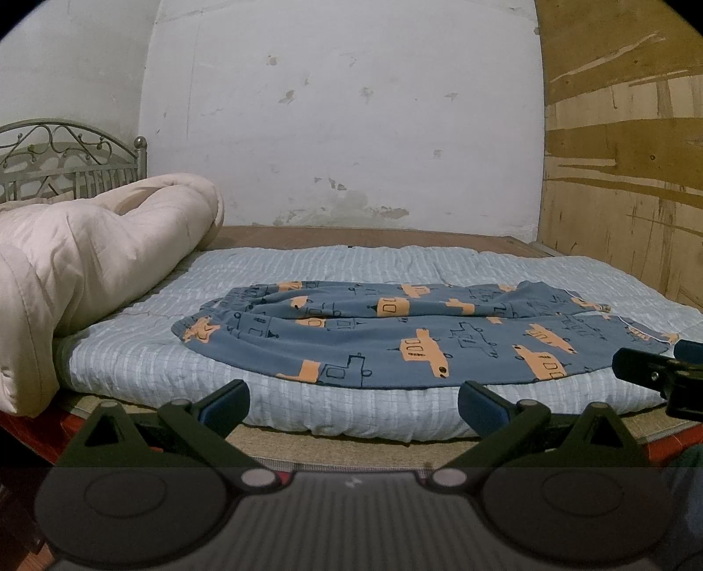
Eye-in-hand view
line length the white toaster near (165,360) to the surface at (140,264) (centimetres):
Not in this picture
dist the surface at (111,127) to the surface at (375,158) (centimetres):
148.0
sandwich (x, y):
Not found
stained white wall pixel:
(343,123)
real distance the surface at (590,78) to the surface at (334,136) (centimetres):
130.1
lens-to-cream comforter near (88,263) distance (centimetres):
35.8
